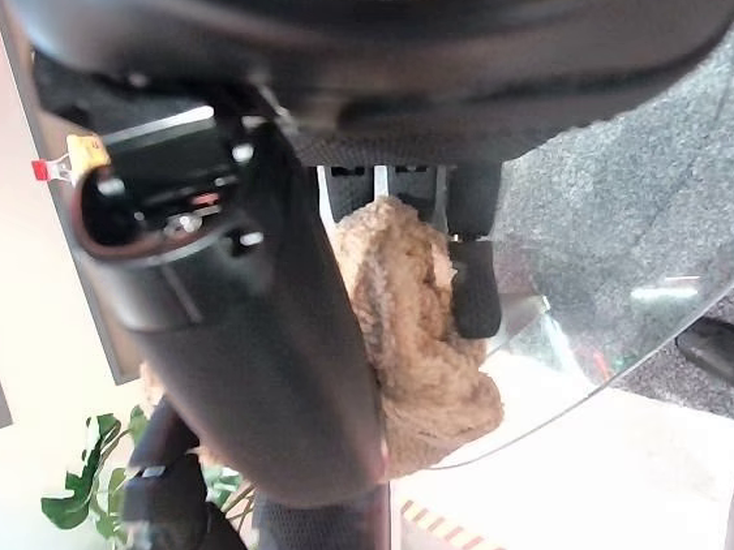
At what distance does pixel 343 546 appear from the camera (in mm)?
190

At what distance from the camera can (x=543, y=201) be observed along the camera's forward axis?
0.649 metres

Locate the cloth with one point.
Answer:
[413,327]

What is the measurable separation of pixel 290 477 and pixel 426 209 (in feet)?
0.262

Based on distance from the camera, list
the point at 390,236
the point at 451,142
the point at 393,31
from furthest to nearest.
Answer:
the point at 390,236, the point at 451,142, the point at 393,31

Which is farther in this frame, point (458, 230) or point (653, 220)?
point (653, 220)

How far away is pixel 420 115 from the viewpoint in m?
0.055

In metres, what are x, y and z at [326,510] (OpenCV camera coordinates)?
(-0.020, 0.114, 0.192)

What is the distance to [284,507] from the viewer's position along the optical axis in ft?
0.647

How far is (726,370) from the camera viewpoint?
1.681 feet

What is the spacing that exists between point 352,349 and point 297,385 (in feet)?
0.046

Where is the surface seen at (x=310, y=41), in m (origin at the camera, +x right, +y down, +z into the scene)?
(-0.006, -0.027, 0.045)

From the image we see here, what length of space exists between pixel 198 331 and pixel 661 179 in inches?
24.79

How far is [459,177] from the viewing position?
111 millimetres

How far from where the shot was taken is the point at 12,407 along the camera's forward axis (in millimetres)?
1264

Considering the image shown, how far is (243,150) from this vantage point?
5.6cm

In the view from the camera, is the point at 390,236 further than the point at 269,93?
Yes
